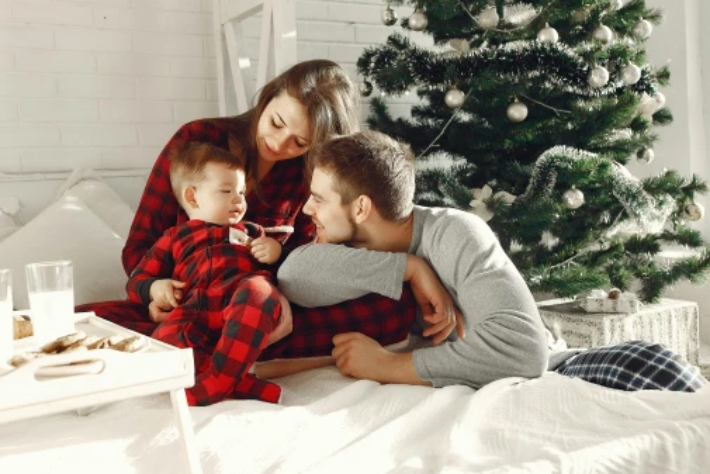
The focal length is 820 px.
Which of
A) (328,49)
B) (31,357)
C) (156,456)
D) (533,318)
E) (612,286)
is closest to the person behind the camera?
(31,357)

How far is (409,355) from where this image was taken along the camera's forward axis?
5.81ft

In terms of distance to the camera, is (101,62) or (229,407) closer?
(229,407)

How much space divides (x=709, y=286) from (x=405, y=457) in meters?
2.70

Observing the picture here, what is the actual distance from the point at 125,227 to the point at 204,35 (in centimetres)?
98

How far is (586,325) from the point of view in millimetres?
2845

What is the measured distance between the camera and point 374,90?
365 cm

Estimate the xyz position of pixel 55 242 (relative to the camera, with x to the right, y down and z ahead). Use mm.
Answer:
(-922, 18, 2472)

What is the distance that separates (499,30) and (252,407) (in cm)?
170

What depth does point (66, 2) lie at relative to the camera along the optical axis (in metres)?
3.01

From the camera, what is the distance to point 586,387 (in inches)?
59.0

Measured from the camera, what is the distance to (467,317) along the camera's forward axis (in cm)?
177

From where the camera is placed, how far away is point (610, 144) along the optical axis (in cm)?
286

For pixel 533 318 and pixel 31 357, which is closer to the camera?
pixel 31 357

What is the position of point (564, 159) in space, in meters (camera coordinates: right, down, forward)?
(0.65, -0.24, 2.63)

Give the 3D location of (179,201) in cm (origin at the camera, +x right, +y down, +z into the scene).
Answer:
(-49, -10, 227)

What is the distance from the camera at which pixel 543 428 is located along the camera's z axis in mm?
1377

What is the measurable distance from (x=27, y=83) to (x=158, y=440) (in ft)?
6.47

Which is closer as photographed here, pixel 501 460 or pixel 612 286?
pixel 501 460

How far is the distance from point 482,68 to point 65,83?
1536 mm

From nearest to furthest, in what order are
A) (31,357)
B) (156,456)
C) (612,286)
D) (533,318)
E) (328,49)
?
(31,357) → (156,456) → (533,318) → (612,286) → (328,49)

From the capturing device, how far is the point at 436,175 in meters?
2.87

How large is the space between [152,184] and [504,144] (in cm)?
121
